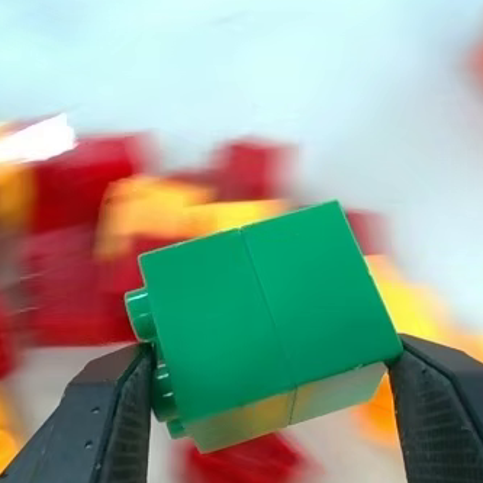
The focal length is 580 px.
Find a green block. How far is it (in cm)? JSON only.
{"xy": [258, 318], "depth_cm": 9.6}
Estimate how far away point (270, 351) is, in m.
0.094
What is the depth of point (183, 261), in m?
0.101
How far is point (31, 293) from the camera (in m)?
0.206
